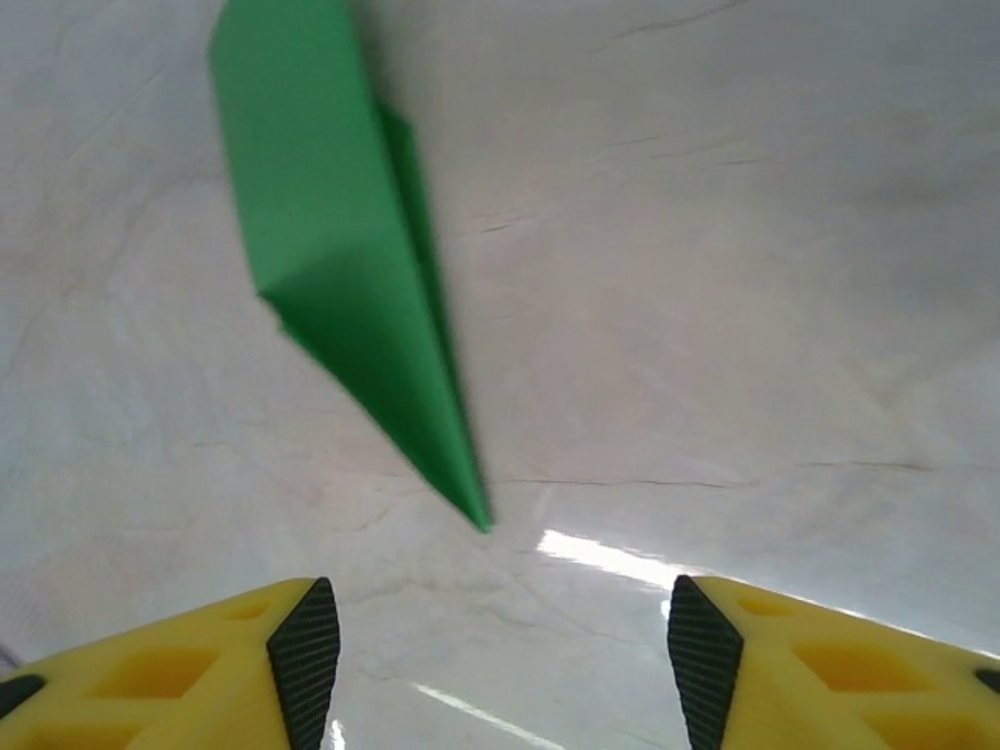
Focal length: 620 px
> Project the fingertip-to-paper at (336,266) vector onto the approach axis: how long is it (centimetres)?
15.3 cm
